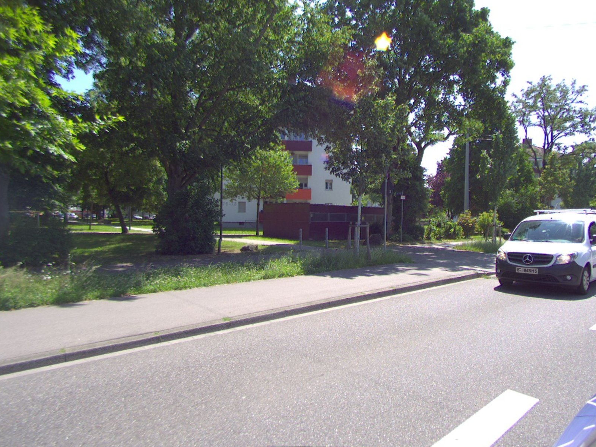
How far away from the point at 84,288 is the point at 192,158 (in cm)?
704

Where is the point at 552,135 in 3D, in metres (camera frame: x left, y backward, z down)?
(-24.93, -35.76, -8.34)

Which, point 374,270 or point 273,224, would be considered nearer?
point 374,270

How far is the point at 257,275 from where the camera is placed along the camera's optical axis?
8809mm

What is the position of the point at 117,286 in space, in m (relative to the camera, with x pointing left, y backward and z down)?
(3.40, -6.99, 1.13)

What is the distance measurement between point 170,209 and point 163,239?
42.2 inches

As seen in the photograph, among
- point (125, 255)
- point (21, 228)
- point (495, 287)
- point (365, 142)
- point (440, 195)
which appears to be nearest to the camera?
point (495, 287)

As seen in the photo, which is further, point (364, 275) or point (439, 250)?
point (439, 250)

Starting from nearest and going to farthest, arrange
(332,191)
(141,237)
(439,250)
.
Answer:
(439,250) → (141,237) → (332,191)

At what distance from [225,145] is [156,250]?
459cm

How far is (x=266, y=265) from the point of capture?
1045 centimetres

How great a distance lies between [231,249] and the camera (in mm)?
15902

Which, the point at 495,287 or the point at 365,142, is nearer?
the point at 495,287

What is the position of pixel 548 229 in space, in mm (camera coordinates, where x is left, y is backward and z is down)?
(-6547, -9611, 157)

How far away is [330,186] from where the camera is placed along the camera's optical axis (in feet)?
140

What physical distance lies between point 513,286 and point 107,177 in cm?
2890

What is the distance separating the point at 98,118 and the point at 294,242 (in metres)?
14.0

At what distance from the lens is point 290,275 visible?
30.1ft

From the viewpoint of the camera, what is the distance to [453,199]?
40698 mm

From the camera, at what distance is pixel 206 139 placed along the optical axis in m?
13.3

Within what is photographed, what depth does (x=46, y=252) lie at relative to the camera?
9.85 metres

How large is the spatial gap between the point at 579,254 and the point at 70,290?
1000 centimetres

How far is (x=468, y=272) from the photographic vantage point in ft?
33.6
